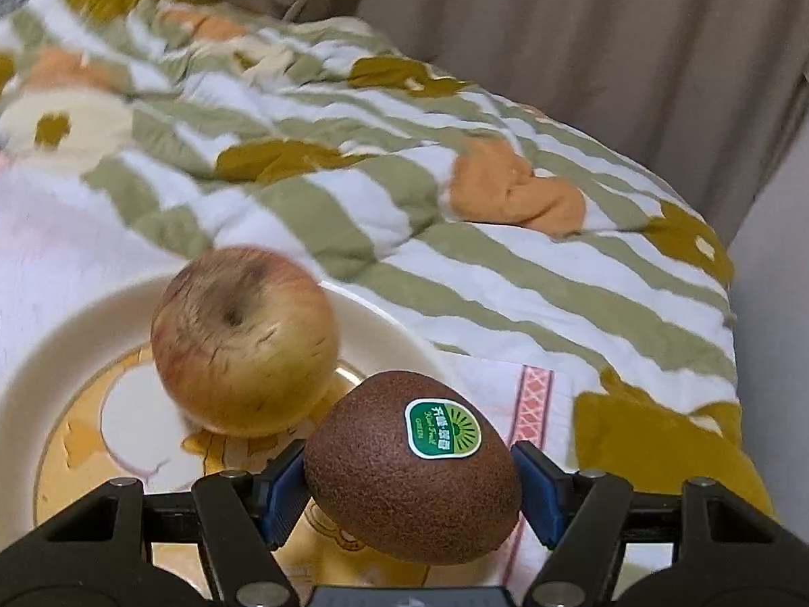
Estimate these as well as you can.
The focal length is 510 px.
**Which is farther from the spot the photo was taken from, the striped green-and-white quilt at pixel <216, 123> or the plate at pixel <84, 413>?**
The striped green-and-white quilt is further away.

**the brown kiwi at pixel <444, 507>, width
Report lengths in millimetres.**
56 millimetres

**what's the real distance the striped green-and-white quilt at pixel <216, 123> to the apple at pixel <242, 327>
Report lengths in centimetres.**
My estimate is 65.3 centimetres.

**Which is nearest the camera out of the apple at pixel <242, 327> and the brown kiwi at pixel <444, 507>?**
The brown kiwi sits closer.

